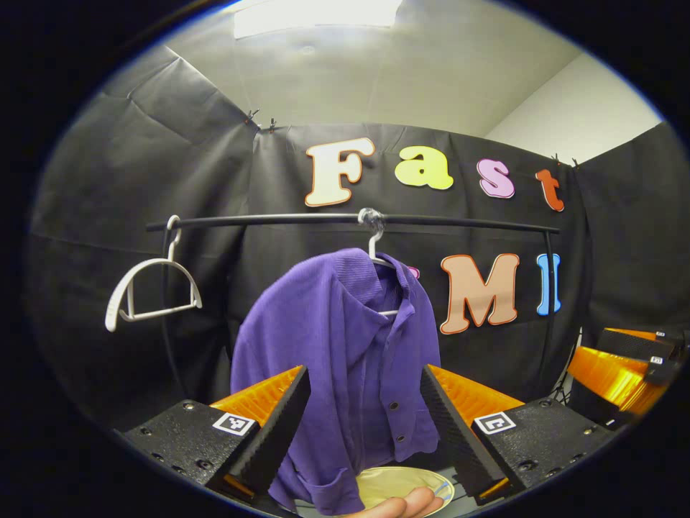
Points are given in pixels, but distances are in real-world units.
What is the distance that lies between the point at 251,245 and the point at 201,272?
20.2 centimetres

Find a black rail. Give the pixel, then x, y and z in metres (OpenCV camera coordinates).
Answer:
[352,219], at (0.011, -0.068, 0.346)

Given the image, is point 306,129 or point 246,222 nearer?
point 246,222

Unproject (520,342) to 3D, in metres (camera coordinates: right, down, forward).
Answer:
(0.621, 0.343, 0.594)

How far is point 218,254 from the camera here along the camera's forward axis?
1.968 feet

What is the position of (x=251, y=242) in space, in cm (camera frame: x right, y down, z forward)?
(-30.2, -6.2, 70.0)

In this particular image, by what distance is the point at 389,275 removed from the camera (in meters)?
0.350

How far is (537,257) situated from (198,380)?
1227 mm

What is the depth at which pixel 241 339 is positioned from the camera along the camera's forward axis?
0.181m

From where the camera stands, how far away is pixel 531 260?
2.089 feet

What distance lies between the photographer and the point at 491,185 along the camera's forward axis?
28.65 inches

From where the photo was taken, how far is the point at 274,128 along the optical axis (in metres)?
0.880

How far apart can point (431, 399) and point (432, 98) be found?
7.188 feet

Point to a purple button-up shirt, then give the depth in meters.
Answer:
(345, 345), 0.244 meters

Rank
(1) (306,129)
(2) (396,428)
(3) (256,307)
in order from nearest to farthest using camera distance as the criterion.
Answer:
(3) (256,307) → (2) (396,428) → (1) (306,129)

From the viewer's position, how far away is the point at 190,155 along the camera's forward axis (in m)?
0.488

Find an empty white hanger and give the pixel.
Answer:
(147,291)

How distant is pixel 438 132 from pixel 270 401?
1103mm

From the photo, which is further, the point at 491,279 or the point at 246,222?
the point at 491,279

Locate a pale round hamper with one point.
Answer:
[402, 483]

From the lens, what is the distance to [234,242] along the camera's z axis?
660 millimetres
